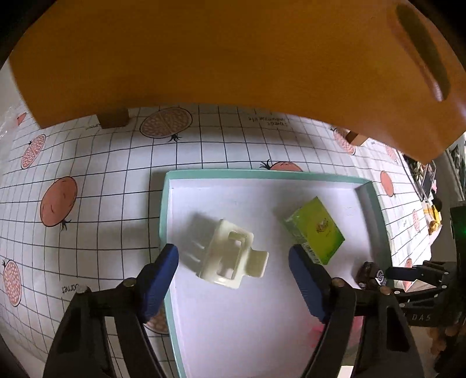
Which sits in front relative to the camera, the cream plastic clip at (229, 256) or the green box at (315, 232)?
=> The cream plastic clip.
